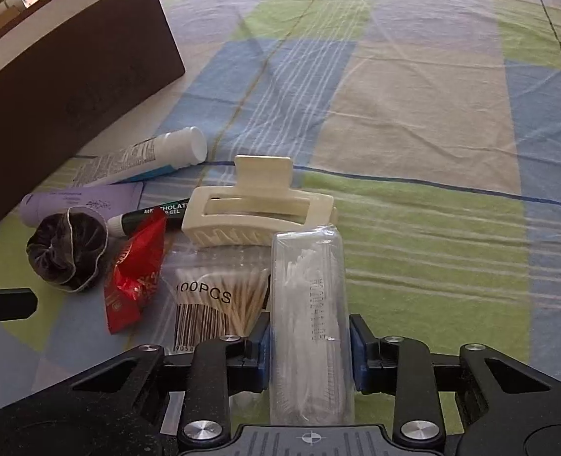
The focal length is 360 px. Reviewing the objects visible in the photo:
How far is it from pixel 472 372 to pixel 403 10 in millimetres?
406

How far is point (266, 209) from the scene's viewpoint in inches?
8.19

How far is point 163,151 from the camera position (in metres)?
0.26

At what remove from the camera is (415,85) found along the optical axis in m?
0.28

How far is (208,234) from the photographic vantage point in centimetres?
21.4

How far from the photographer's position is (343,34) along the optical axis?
33.7 cm

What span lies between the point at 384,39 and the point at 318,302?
0.980 ft

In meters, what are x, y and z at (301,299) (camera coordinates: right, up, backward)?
(0.007, -0.026, -0.131)

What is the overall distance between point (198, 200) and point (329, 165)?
0.298 ft

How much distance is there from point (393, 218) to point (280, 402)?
0.14 m

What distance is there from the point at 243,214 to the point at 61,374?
0.16 metres

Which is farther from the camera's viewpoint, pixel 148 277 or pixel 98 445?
pixel 148 277

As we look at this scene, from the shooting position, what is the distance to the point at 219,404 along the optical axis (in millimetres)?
67

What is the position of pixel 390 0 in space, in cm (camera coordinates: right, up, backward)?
(12.6, 27.4, -36.9)

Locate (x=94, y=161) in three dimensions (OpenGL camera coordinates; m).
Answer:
(-0.167, 0.059, -0.298)

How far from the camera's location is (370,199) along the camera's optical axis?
22.6cm

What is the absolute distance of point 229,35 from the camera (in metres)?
0.38

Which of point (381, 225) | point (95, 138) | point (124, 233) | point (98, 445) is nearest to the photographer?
point (98, 445)

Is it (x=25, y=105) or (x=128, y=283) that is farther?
(x=25, y=105)

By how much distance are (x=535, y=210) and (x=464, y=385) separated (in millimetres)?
176

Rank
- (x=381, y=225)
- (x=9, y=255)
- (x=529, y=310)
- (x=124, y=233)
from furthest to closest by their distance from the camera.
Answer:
(x=9, y=255) > (x=124, y=233) > (x=381, y=225) > (x=529, y=310)

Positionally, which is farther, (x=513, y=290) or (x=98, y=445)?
(x=513, y=290)

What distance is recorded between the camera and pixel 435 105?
0.26m
